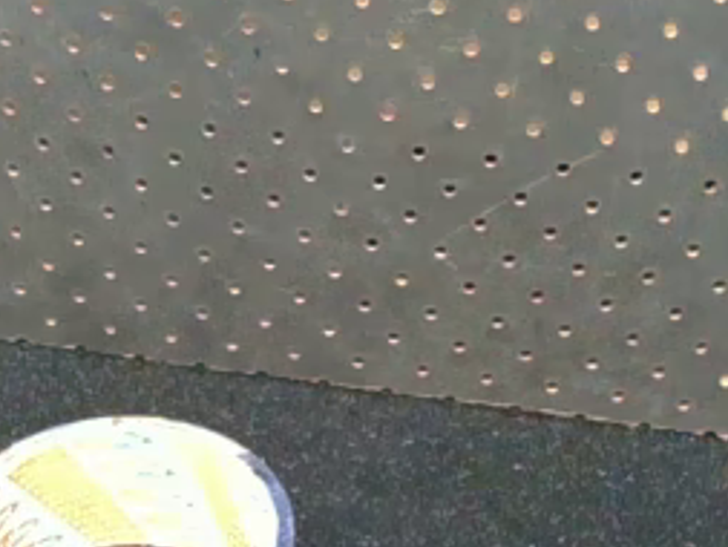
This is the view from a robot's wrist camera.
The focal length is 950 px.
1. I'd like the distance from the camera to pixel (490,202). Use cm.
around 35.4 centimeters
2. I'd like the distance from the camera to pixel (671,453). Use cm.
around 36.4 centimeters
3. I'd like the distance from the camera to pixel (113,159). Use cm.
around 36.8 centimeters
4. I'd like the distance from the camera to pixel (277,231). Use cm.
around 37.3 centimeters
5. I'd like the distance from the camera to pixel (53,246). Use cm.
around 39.0 centimeters
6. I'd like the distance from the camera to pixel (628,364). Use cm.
around 37.5 centimeters
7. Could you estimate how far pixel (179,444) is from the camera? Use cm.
around 27.2 centimeters
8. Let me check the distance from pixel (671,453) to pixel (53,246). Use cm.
around 26.1 centimeters
